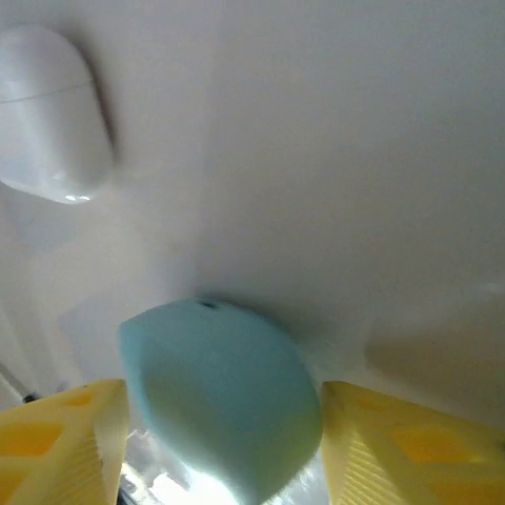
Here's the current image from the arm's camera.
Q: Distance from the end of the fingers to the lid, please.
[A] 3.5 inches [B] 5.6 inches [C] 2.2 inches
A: A
